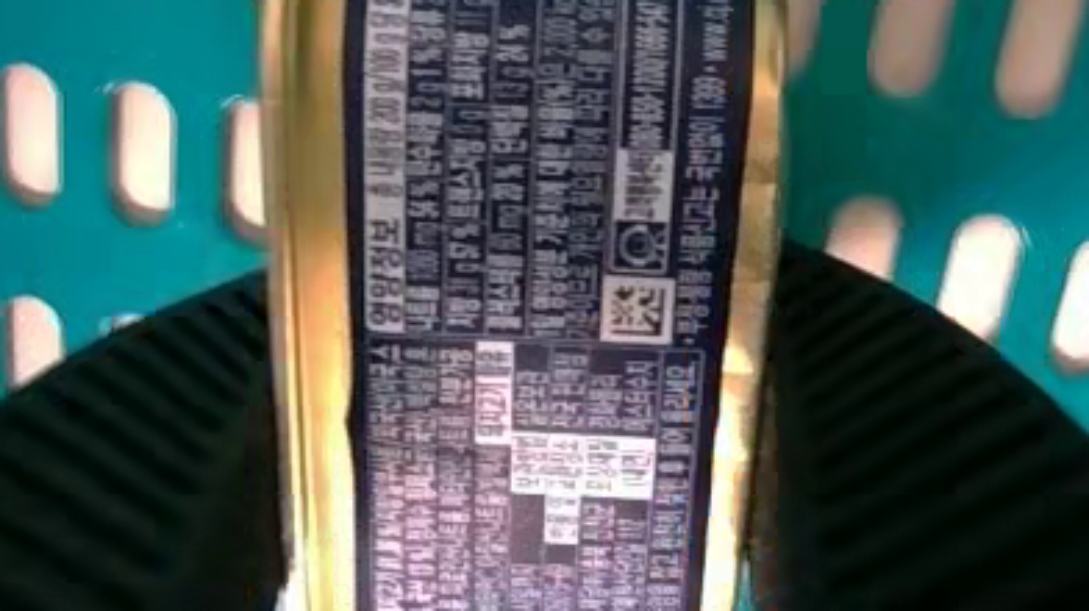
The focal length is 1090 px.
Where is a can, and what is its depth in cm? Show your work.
Position in the image: (529, 326)
Edges: (270, 313), (768, 313)
Size in pixels = 768 - 270 = 498 px
Physical size ≈ 4.9 cm
Depth = focal length × physical size / size in pixels = 1090 × 4.9 / 498 = 10.7 cm
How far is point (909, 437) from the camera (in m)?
0.10
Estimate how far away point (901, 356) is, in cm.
10.9
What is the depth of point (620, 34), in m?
0.10
